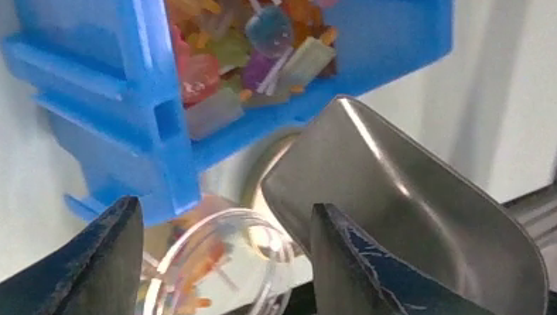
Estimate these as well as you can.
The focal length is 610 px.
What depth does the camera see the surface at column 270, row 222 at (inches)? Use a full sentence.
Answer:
Measured from the camera, the surface at column 270, row 222 is 15.0 in away.
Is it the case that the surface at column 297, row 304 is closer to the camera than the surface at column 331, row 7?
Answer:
No
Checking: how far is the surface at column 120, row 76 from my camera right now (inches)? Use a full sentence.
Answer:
The range from the camera to the surface at column 120, row 76 is 6.6 in.
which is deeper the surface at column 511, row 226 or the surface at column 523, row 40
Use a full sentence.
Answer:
Out of the surface at column 511, row 226 and the surface at column 523, row 40, the one further from the camera is the surface at column 523, row 40.
